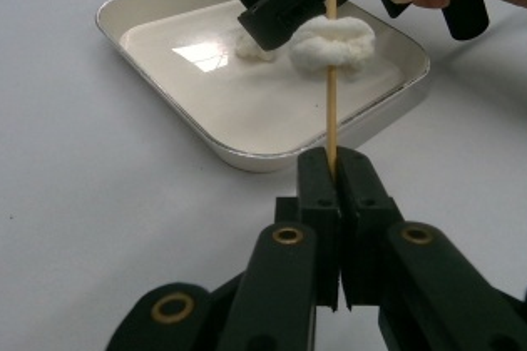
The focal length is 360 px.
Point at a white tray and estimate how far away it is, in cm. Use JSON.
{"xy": [250, 102], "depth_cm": 19.0}
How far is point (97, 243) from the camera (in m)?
0.131
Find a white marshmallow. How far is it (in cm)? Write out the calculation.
Position in the image: (332, 42)
Edge pixels: (332, 20), (332, 64)
Size in the image = 64 - 20 = 44 px
Real size ≈ 1.1 cm
Distance from the camera = focal length * real size / size in the image = 360 * 1.1 / 44 = 9.0 cm
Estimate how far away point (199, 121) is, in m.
0.176
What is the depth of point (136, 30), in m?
0.216
